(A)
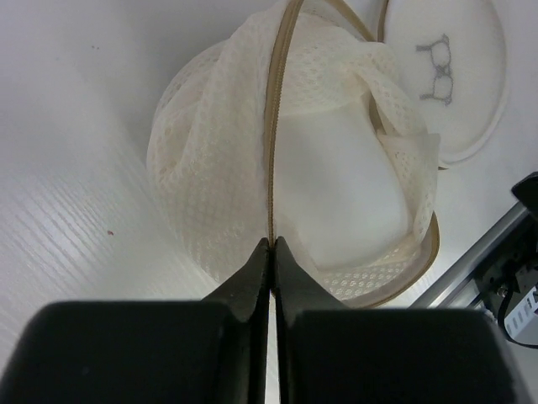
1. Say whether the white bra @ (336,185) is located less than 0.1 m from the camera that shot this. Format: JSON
{"value": false}
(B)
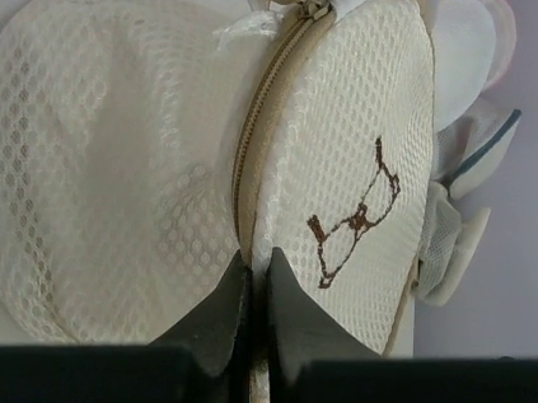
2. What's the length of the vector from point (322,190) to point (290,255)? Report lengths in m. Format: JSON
{"value_m": 0.022}
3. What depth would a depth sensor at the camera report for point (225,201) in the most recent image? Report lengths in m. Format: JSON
{"value_m": 0.135}
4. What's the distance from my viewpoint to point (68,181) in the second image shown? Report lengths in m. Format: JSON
{"value_m": 0.176}
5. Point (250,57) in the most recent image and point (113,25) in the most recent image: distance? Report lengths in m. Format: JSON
{"value_m": 0.087}
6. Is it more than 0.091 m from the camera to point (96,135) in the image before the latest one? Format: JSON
{"value": true}
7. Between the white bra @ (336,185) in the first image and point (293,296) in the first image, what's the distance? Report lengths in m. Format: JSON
{"value_m": 0.108}
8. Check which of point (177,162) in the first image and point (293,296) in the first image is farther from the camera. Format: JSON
{"value": "point (177,162) in the first image"}
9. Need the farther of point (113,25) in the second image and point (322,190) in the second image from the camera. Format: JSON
{"value": "point (113,25) in the second image"}
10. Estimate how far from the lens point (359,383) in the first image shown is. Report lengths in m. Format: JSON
{"value_m": 0.030}
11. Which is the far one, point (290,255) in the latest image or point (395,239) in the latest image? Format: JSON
{"value": "point (395,239) in the latest image"}
